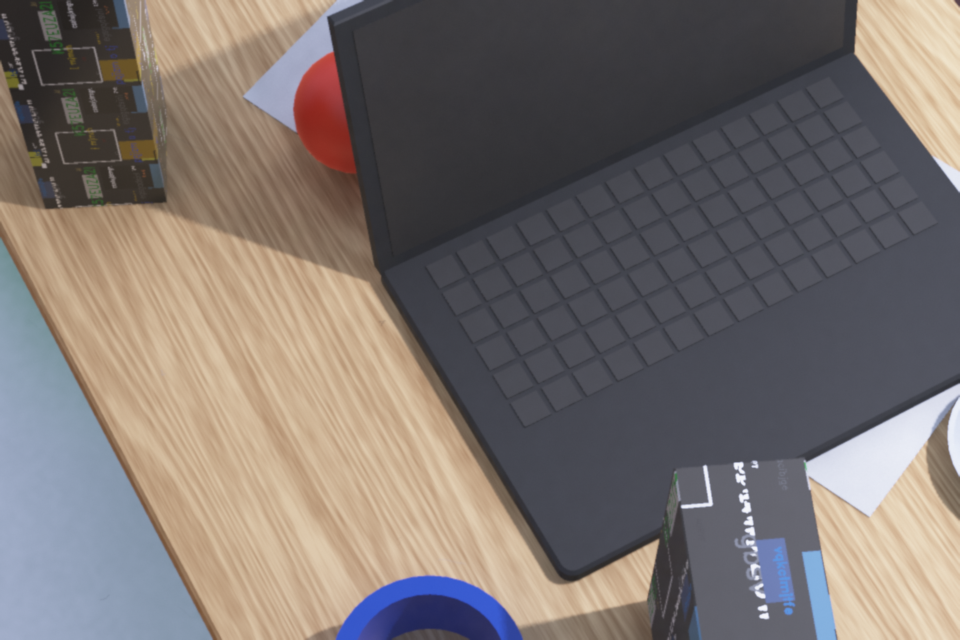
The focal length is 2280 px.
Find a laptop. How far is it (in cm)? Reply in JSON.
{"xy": [648, 239], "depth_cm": 125.9}
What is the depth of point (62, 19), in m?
1.12
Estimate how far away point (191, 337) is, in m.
1.24
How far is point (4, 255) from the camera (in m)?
2.19
